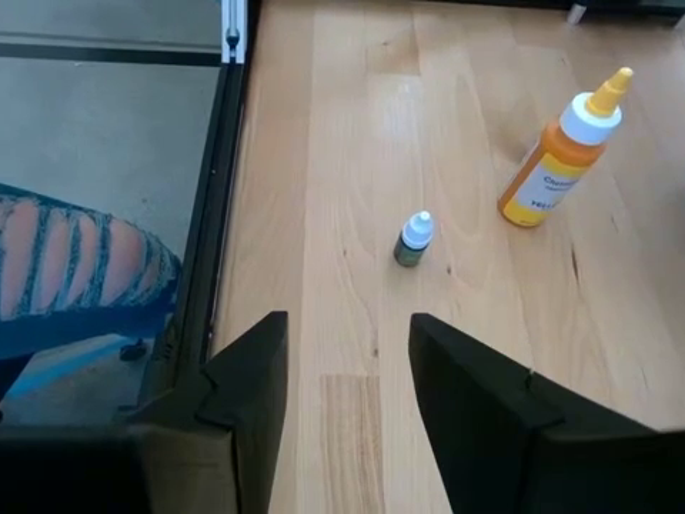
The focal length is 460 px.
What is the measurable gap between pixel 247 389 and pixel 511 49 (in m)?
0.45

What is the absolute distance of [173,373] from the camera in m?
0.24

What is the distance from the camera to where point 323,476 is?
0.804ft

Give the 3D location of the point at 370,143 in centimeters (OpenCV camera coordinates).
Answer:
(2.1, -8.8, 36.1)

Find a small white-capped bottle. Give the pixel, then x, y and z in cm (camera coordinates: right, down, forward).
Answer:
(411, 239), at (4.1, -1.1, 28.6)

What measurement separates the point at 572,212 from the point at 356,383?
0.21 meters

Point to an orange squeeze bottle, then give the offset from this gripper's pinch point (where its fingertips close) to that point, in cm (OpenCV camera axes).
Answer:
(561, 154), offset (12.3, -7.7, 16.6)

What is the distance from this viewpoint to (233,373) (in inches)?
2.84

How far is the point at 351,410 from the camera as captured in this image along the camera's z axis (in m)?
0.26

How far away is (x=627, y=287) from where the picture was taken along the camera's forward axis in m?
0.32

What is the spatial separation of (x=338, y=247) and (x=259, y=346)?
231 mm

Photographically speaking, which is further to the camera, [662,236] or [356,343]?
[662,236]

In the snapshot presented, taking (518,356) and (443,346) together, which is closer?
(443,346)

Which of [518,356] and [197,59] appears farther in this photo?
[197,59]

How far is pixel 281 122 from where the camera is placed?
365 millimetres

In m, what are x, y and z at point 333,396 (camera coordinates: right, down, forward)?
(-0.006, 0.080, 0.266)

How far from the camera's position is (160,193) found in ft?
4.14

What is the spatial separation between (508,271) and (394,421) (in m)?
0.13

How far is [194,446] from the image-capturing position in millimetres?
43
